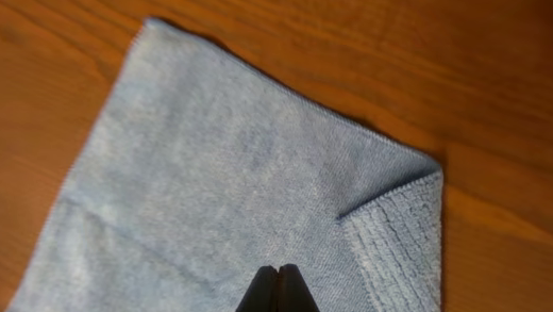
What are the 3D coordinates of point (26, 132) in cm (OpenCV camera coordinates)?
(-18.7, -1.7, 25.6)

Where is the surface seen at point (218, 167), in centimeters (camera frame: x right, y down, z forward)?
(-4.0, 0.8, 23.9)

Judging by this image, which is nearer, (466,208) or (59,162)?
(466,208)

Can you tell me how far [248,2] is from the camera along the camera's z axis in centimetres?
23.4

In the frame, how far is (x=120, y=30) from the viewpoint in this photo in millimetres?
245

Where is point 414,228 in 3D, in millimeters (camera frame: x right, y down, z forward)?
(82, 43, 203)

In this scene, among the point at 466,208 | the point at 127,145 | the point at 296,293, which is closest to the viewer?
the point at 296,293

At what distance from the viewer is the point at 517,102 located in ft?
0.712

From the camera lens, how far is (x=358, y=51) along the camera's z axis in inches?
8.93

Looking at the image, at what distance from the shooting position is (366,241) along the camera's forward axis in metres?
0.216

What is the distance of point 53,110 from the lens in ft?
0.829

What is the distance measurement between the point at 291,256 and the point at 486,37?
0.188 meters

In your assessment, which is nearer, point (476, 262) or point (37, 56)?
point (476, 262)

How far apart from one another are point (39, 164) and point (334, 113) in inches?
8.66

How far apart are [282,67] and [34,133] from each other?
19.0 cm

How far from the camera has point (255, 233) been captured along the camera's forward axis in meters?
0.237

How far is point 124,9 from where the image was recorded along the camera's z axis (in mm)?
244

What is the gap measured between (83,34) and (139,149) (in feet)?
0.303

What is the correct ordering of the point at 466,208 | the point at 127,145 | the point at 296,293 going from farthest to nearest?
the point at 127,145
the point at 466,208
the point at 296,293

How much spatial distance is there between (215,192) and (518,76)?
0.209m

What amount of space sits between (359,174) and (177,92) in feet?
0.449

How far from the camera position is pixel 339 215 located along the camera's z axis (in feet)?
0.754
